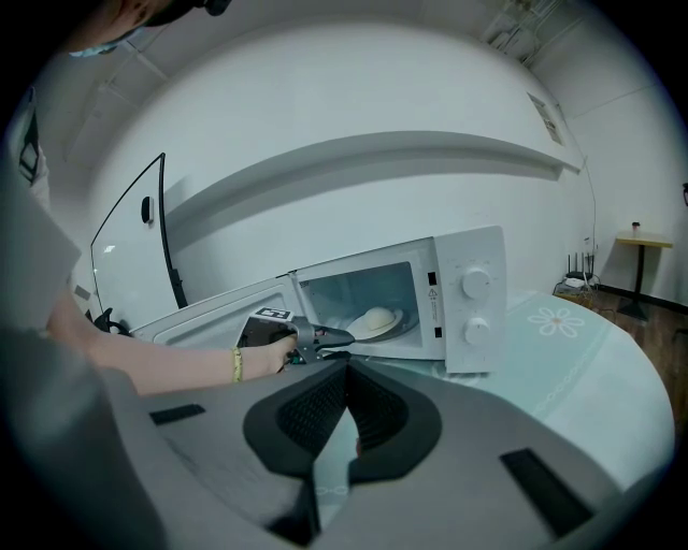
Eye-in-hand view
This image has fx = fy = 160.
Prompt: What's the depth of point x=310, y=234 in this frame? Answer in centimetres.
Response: 75.4 centimetres

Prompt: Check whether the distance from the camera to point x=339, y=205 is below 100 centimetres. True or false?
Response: true

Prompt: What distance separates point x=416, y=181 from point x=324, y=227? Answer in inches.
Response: 21.5 inches

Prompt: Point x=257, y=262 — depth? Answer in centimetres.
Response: 75.5 centimetres

